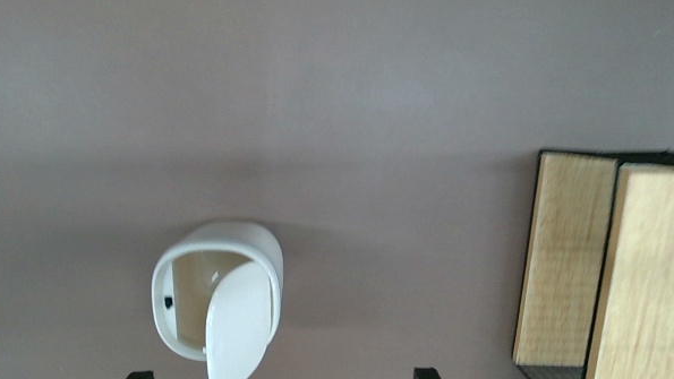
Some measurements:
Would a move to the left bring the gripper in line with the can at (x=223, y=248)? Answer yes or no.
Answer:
yes
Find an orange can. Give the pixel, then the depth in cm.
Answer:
I don't see any orange can in this image.
